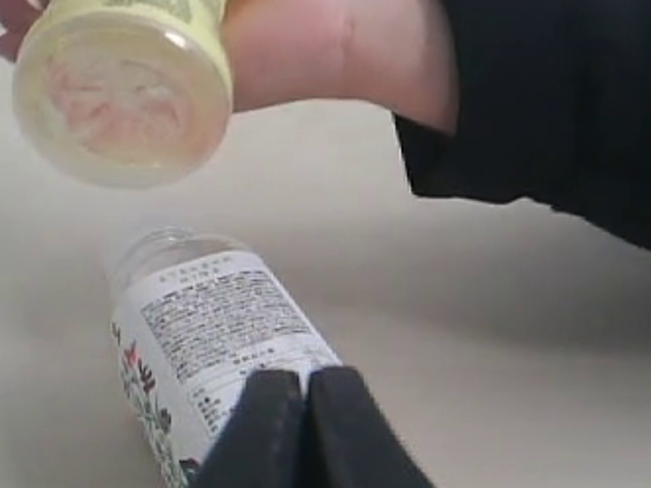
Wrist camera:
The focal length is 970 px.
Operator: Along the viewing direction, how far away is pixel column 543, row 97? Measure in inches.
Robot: around 12.7 in
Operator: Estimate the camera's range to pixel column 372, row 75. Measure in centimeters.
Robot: around 31.6 cm
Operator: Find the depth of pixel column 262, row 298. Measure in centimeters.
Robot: around 33.2 cm
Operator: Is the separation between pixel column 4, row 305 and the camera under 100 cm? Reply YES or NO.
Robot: YES
